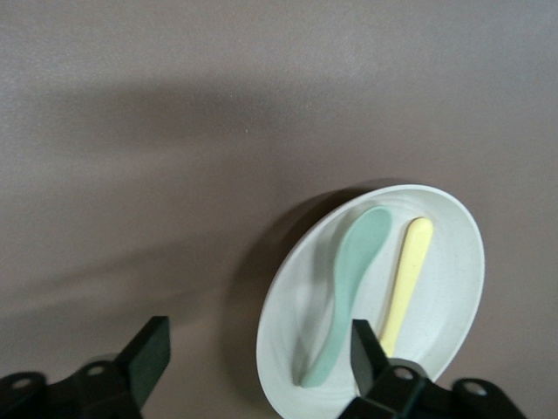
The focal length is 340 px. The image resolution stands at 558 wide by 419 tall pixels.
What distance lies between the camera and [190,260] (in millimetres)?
201

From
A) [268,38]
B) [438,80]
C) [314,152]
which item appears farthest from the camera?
[438,80]

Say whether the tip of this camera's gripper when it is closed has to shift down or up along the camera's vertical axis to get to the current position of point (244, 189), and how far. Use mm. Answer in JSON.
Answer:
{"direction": "up", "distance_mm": 76}

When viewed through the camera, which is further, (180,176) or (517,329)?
(517,329)

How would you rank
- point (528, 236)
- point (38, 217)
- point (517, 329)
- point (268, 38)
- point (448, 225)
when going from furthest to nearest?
point (517, 329) → point (528, 236) → point (448, 225) → point (268, 38) → point (38, 217)

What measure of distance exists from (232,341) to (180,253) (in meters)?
0.075

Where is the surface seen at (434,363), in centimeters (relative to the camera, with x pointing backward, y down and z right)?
(-29.5, 13.2, 13.5)

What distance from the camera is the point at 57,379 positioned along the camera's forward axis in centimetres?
18.8

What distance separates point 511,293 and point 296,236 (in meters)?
0.275

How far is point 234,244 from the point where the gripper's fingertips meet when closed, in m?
0.066

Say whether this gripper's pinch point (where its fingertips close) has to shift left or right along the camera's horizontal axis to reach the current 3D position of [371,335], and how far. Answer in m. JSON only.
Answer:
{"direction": "right", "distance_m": 0.047}

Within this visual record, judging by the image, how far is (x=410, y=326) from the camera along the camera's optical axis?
0.291 meters

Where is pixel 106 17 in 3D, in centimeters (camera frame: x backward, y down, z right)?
(-15.4, -9.0, -8.1)

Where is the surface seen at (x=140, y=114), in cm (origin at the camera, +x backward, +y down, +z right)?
(-17.1, -5.0, -7.2)

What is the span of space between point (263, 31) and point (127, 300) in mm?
169

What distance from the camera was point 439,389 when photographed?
10.9cm

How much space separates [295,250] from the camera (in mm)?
202

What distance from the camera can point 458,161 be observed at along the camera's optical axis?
27.2cm

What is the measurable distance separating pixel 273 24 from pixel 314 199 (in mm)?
106

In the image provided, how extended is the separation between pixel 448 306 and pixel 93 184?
0.952 ft

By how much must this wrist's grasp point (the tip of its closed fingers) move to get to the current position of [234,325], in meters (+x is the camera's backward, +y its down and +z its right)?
(-0.062, 0.013, -0.022)

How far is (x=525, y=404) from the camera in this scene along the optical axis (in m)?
0.432

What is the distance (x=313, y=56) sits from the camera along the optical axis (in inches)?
7.85

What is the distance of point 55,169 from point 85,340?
96 millimetres

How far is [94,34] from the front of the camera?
6.07 inches

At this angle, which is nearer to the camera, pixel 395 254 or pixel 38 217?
pixel 38 217

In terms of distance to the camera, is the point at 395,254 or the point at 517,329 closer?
the point at 395,254
